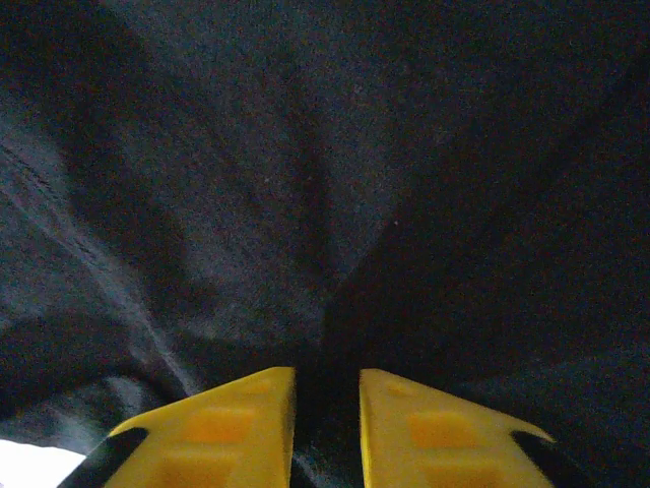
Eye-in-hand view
(1) Please tell me the depth of pixel column 22, row 391 as seen from the camera.
Solution: Roughly 13.2cm.
(2) From this vantage point, how far off is pixel column 22, row 352?
Solution: Roughly 13.0cm.
(3) How far do you reckon pixel column 499, row 257 is from pixel column 110, row 339?
Solution: Roughly 11.3cm.
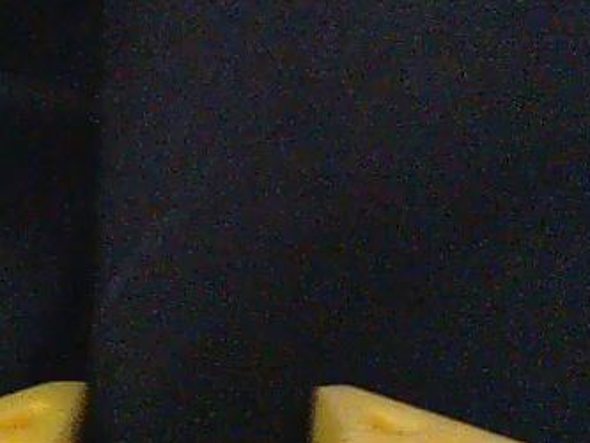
(4) Please tell me the depth of pixel column 185, row 211 as seen from the camera.
Solution: Roughly 10.1cm.
(5) From this vantage point, how far off is pixel column 286, row 397?
Solution: Roughly 10.3cm.
(6) How far do you reckon pixel column 176, row 229 is from pixel column 194, row 16?
Solution: Roughly 3.3cm.
